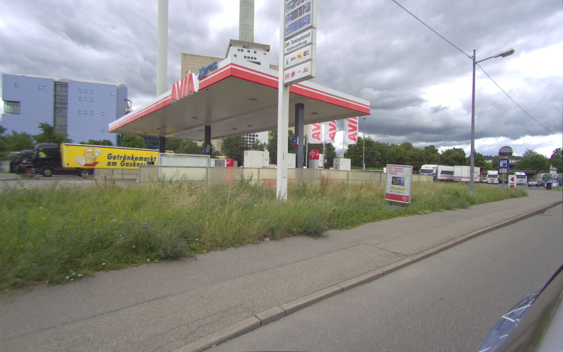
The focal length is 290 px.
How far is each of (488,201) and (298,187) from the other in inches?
417

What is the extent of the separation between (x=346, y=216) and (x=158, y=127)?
2282 centimetres

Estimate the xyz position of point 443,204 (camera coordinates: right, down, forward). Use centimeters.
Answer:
(670, 125, 1177)

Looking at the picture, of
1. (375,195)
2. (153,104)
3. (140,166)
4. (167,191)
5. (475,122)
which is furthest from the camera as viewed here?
(153,104)

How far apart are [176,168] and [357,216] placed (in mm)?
6737

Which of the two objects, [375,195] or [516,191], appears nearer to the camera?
[375,195]

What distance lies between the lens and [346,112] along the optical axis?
19180 millimetres

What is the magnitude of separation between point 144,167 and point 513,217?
12869 mm

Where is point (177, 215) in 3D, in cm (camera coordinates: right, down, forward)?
(-203, 83, 590)

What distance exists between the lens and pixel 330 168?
17.6 meters

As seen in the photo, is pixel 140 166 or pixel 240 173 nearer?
pixel 140 166

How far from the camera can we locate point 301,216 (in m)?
6.72

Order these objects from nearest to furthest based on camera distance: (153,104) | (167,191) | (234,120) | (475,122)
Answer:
(167,191) → (475,122) → (153,104) → (234,120)

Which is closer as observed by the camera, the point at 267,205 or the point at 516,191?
the point at 267,205

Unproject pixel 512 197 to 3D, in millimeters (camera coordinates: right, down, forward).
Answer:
(14166, 1438, 17540)

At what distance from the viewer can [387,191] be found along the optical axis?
1064cm

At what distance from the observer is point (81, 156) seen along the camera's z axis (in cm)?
3662

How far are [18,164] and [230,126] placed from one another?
37.4m

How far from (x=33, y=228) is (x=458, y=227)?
30.0 feet

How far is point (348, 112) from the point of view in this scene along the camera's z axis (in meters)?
19.0

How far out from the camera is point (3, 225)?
13.9 feet

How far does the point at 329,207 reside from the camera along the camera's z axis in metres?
7.57

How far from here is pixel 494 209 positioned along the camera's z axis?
39.3 ft
